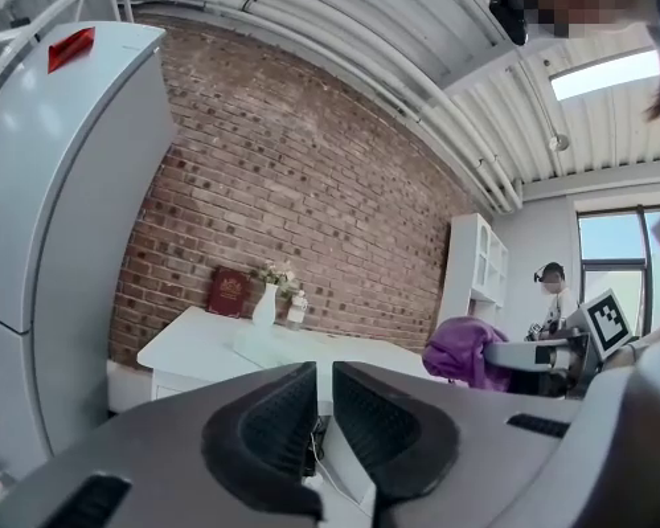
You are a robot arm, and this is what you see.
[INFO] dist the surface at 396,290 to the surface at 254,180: 118 centimetres
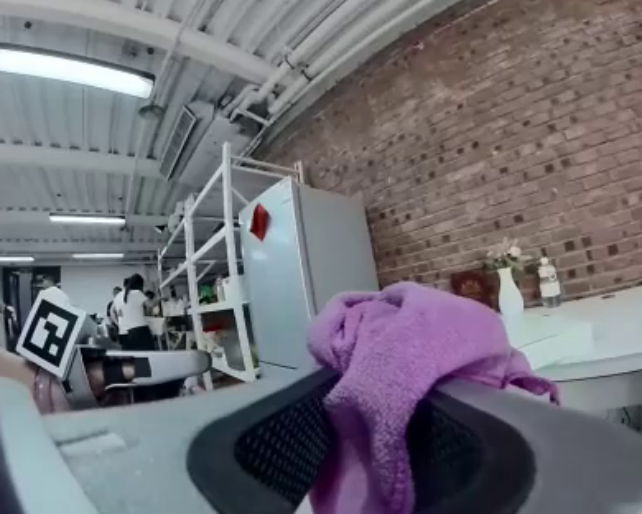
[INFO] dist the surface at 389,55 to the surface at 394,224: 117 centimetres
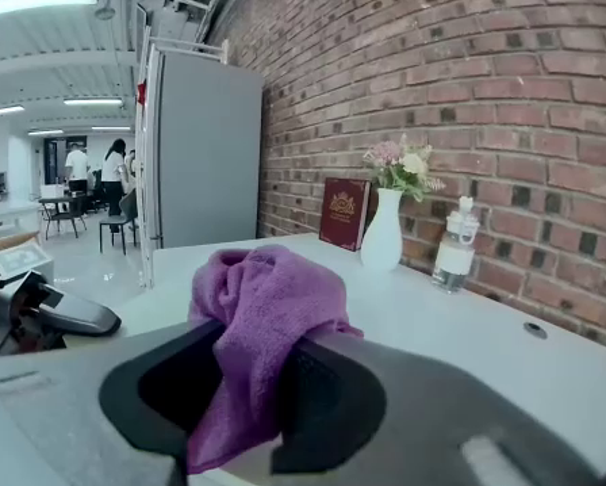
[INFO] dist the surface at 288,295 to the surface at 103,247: 312 centimetres
